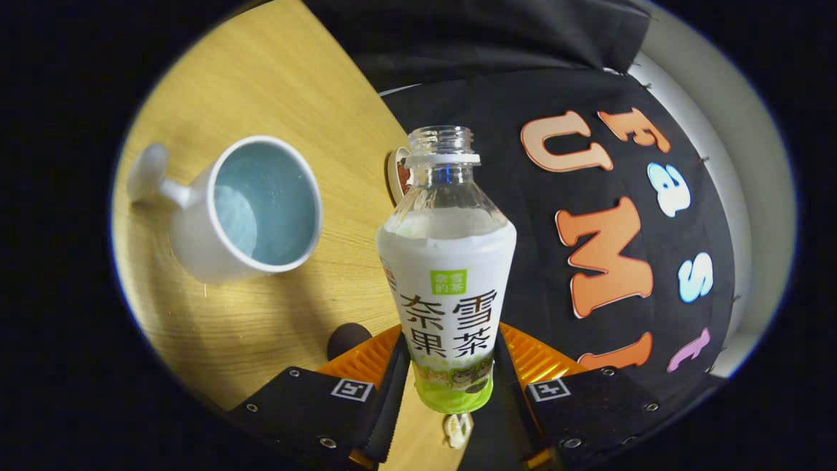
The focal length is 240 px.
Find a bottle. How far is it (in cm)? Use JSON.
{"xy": [445, 236], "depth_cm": 7.9}
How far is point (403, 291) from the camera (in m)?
0.089
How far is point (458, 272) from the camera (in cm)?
7.9
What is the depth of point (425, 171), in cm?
9.0
